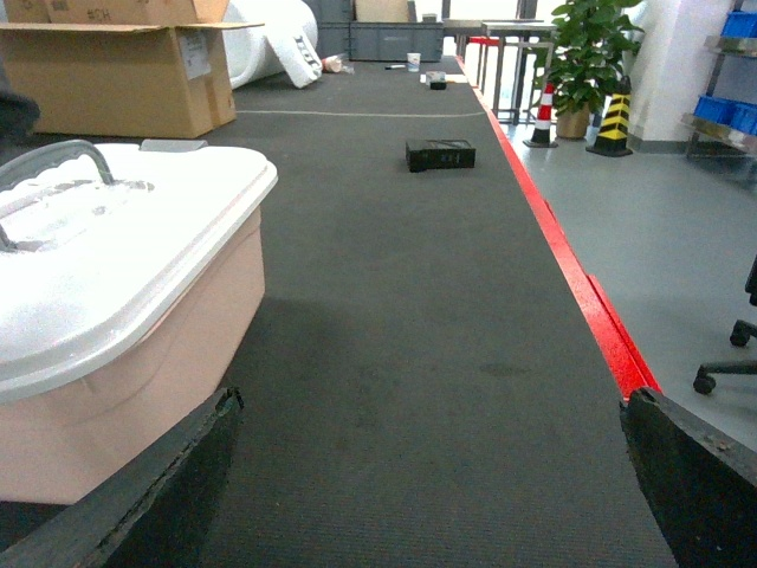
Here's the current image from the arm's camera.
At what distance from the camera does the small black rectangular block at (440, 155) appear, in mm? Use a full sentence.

The distance between the lens and the small black rectangular block at (440, 155) is 959 mm.

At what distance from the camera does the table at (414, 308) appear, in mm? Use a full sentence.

The distance between the lens and the table at (414, 308) is 528 mm.

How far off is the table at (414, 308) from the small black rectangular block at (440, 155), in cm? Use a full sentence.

The actual distance between the small black rectangular block at (440, 155) and the table at (414, 308) is close to 53.0 cm.

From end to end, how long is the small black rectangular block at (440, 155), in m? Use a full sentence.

The maximum extent of the small black rectangular block at (440, 155) is roughly 0.148 m.

